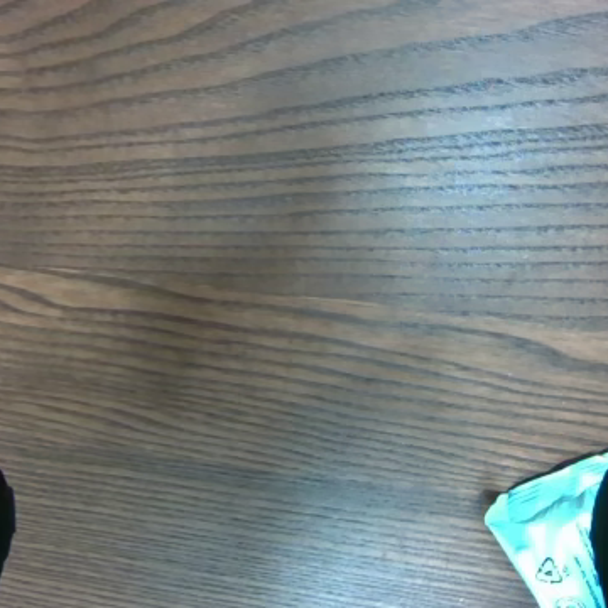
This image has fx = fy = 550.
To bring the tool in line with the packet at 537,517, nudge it right.
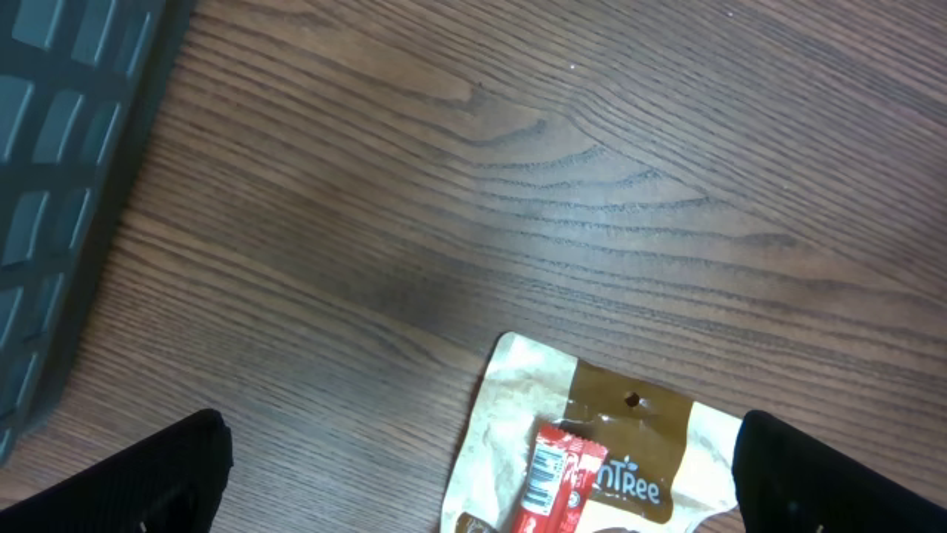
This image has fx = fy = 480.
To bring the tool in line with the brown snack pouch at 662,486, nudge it right.
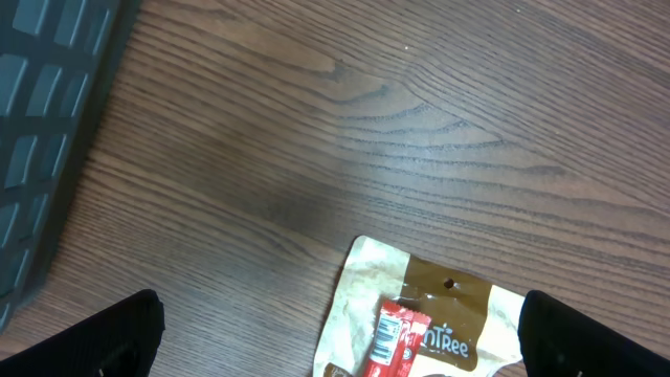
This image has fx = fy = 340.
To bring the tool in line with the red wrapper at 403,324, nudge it right.
